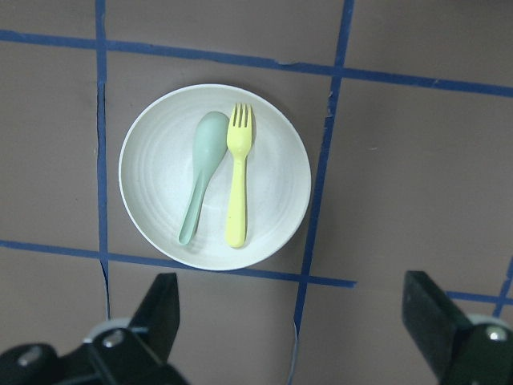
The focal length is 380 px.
Tool frame: the blue tape grid at 104,46's up/down offset from the tool axis? [inches] Roughly is fine. Leave out the unit. Count up as positive. Answer: 5
Compute the lateral displacement of the off-white plate at 155,158 from the center of the fingertips. [inches] Roughly is fine. Leave out the unit. Positive means right. Answer: -5
do i go right to grab the yellow fork at 239,136? Answer: No.
By how much, and which way, is the blue tape grid at 104,46 off to the side of the gripper? [inches] Roughly is fine. Leave out the unit. Positive means right. Answer: -7
how much further forward from the jaw tips to the blue tape grid at 104,46
[inches] Roughly is fine. Leave out the unit. Answer: 10
